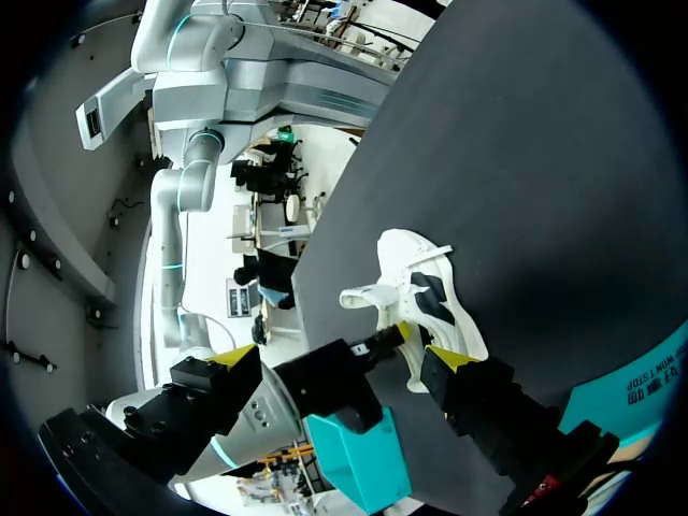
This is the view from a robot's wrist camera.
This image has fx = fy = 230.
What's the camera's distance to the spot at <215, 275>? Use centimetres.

roughly 306.5 cm

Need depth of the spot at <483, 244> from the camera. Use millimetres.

roughly 279 mm

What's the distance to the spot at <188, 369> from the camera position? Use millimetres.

roughly 61 mm

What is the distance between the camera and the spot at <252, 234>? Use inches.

roughly 132.0 in

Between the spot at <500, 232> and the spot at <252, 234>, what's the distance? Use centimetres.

roughly 352.5 cm

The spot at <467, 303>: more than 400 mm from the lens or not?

no

